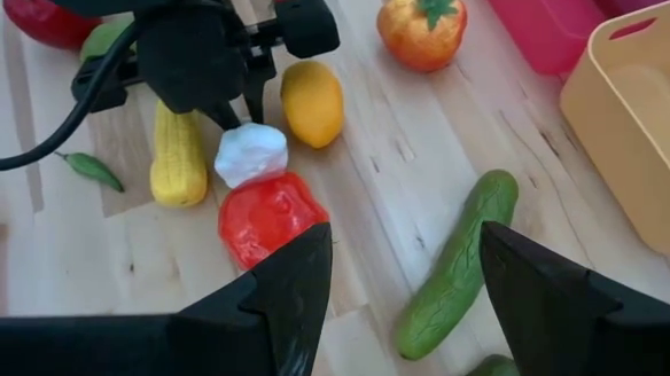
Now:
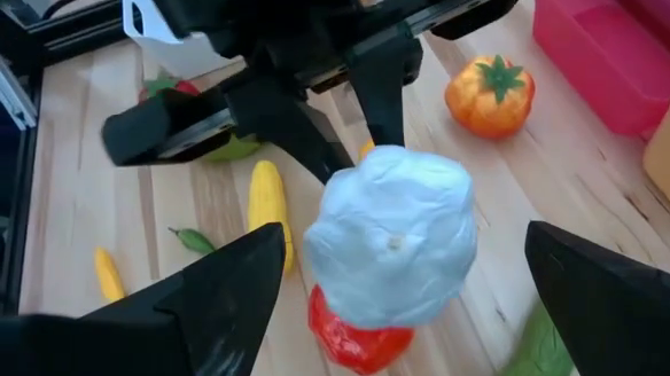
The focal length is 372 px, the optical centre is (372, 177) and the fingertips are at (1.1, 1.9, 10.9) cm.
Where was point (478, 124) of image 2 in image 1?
[410, 51]
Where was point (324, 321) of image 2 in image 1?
[234, 229]
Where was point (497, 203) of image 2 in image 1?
[424, 136]
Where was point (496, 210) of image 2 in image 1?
[423, 143]
